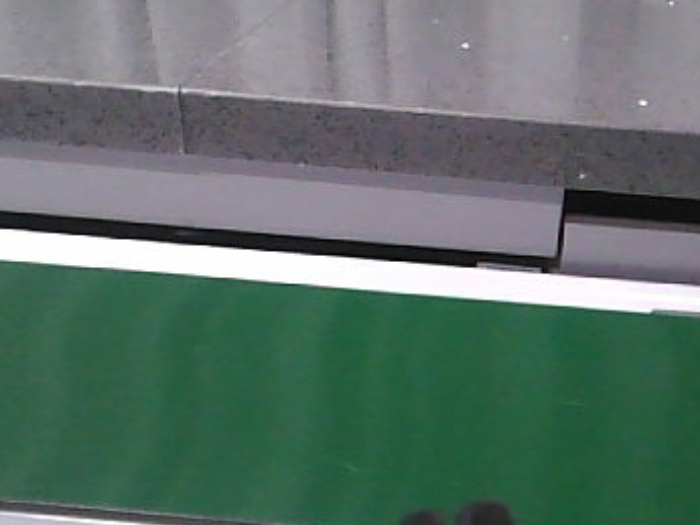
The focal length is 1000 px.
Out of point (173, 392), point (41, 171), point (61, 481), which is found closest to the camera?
point (61, 481)

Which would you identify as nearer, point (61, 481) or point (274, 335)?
point (61, 481)

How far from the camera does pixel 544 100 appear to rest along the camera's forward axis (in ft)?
1.907

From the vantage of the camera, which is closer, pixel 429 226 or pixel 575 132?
pixel 575 132

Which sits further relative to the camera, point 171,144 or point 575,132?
point 171,144

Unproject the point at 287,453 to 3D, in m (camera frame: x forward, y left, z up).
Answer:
(0.314, 0.020, -0.060)

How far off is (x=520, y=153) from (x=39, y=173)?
289 mm

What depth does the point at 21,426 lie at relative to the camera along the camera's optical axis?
32.7cm

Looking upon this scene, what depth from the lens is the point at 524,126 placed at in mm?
549

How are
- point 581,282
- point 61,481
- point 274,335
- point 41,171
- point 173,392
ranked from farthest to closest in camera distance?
point 41,171 → point 581,282 → point 274,335 → point 173,392 → point 61,481

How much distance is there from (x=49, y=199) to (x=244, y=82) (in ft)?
0.472

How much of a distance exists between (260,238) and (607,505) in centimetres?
37.0

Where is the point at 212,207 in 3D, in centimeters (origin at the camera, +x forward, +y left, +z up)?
(61.8, 8.3, 3.3)

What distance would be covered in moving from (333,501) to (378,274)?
302 millimetres

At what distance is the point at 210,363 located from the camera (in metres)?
0.362

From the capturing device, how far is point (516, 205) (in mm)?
585

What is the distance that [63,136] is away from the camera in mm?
595

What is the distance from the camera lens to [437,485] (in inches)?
11.77

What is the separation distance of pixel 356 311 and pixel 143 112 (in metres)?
0.243

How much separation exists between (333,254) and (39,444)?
321 mm

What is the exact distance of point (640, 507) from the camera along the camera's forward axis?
28.8cm

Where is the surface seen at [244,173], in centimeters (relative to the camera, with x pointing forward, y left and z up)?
(60.4, 6.2, 5.2)

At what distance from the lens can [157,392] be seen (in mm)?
345
